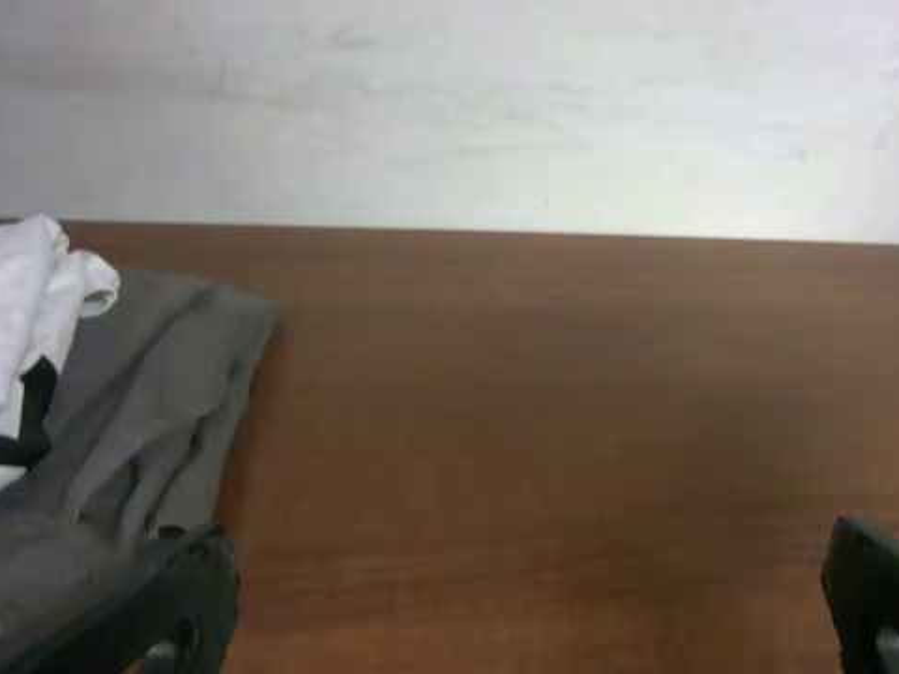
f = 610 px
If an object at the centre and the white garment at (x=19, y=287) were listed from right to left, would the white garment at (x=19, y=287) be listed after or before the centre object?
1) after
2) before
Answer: 1
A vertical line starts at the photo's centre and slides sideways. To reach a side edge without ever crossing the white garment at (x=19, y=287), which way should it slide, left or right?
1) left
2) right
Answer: 2
